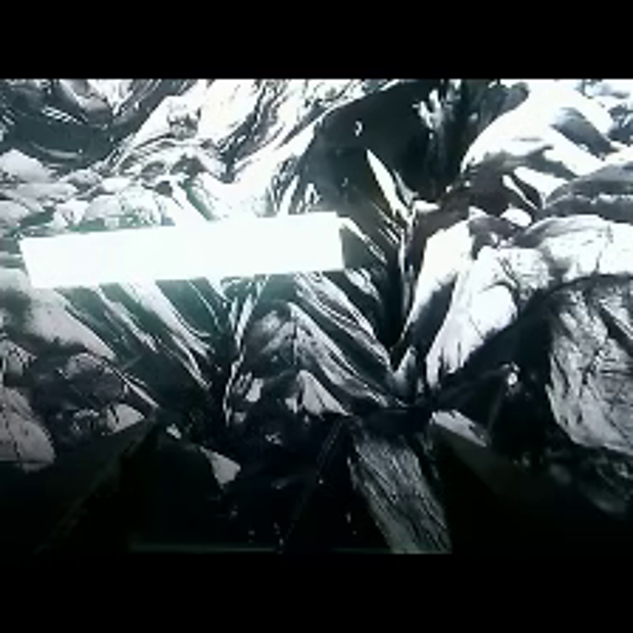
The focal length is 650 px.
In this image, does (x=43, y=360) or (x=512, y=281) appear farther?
(x=43, y=360)

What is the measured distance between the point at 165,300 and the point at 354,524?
0.155 meters

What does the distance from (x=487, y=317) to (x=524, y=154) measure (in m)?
0.071

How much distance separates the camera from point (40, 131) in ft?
1.047

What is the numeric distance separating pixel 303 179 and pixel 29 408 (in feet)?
0.690

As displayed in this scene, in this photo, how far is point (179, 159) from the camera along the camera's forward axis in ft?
1.000

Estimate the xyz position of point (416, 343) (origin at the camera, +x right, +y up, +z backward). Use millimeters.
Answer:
(66, 4, -304)

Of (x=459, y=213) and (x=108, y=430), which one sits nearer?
(x=459, y=213)

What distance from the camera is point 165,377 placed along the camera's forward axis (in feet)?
1.140

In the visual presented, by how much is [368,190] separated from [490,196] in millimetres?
51

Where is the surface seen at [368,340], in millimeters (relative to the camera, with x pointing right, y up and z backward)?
(45, 5, -309)

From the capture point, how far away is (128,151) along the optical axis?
0.310 meters

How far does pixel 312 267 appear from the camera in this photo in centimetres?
30.4

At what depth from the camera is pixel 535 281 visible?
28.0 cm

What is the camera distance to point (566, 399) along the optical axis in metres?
0.294

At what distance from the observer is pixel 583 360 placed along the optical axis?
28.6 cm

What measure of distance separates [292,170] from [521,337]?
127 millimetres

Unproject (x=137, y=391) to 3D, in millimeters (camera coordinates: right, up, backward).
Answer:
(-76, -22, -355)

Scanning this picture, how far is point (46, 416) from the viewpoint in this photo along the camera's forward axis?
378 mm

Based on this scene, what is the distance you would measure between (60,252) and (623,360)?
0.274 meters
